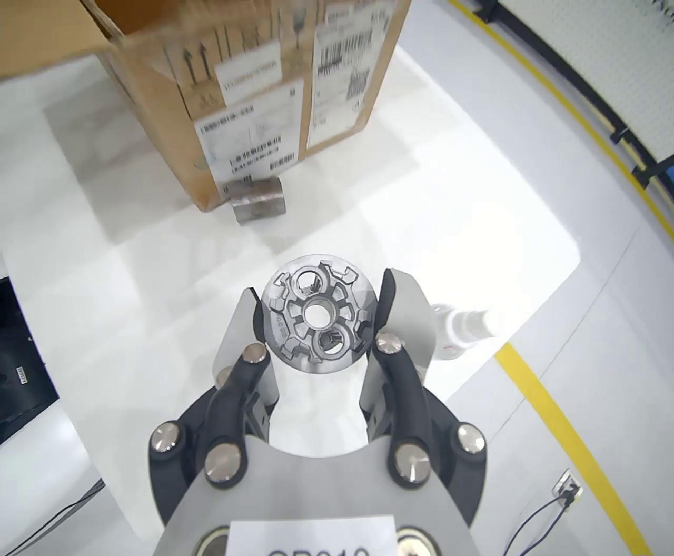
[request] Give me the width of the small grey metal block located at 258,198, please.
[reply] ~0.051 metres
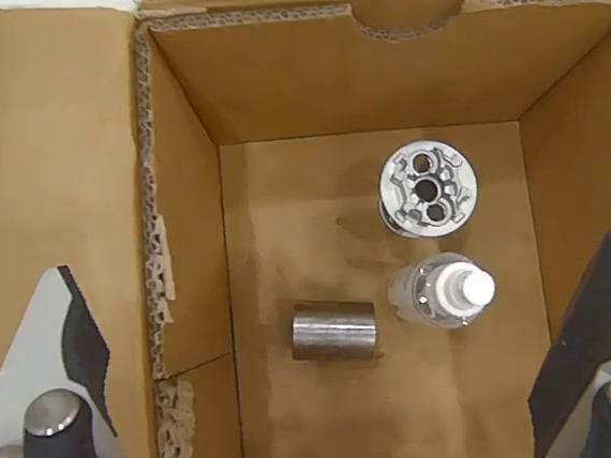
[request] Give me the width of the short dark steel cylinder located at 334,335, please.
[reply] ~0.034 metres
